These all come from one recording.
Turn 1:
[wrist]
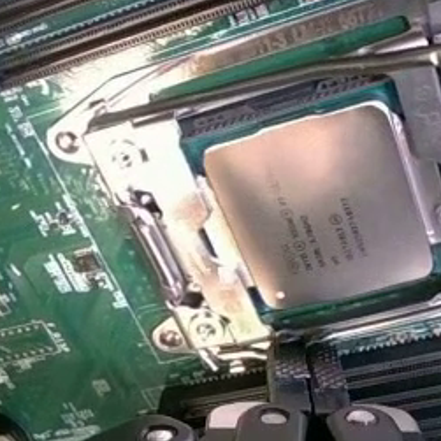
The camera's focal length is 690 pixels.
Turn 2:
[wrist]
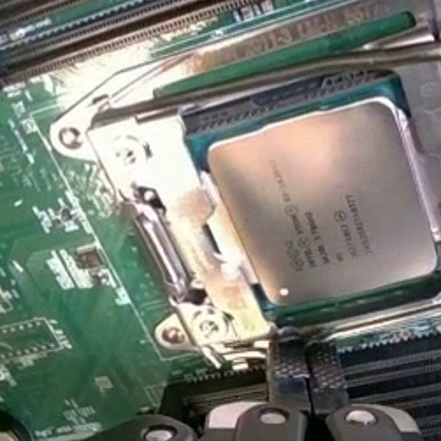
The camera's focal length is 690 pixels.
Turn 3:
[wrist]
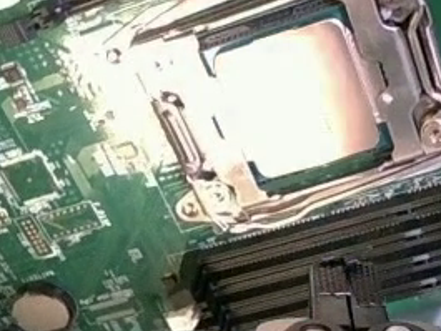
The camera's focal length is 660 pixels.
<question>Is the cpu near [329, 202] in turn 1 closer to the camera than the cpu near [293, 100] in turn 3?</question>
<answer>Yes</answer>
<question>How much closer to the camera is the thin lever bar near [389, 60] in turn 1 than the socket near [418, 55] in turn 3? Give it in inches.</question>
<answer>2 inches</answer>
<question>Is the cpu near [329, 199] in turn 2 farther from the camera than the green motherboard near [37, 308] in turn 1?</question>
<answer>No</answer>
